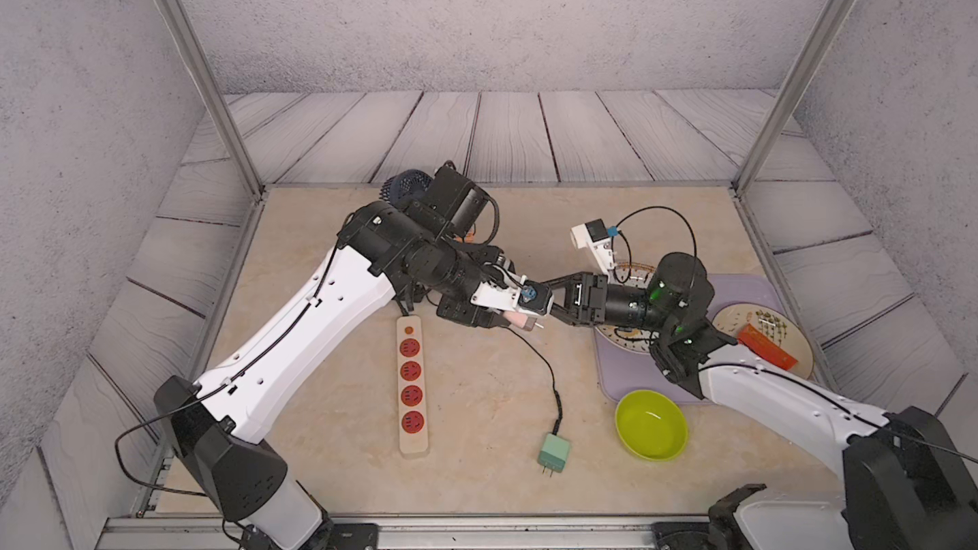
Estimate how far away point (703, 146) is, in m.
1.19
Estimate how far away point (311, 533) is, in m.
0.64
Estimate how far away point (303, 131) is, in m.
1.16
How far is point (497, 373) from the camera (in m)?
0.93
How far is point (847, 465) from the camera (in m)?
0.43
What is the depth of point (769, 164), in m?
1.18
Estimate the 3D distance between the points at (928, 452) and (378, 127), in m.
1.00
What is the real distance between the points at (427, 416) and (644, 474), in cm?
35.9
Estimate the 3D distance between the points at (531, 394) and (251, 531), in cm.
48.1
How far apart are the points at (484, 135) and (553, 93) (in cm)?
18.0
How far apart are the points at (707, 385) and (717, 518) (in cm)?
21.4
